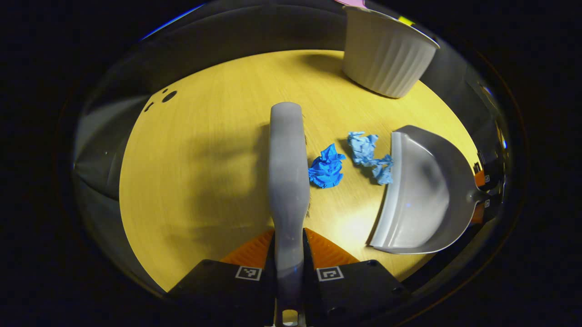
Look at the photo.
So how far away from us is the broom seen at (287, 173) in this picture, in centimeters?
10.9cm

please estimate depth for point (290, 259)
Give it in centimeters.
8.8cm

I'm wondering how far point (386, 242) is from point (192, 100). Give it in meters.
0.451m

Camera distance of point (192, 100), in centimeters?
23.6cm

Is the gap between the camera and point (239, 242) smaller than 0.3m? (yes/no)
yes

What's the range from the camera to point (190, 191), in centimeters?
16.6cm

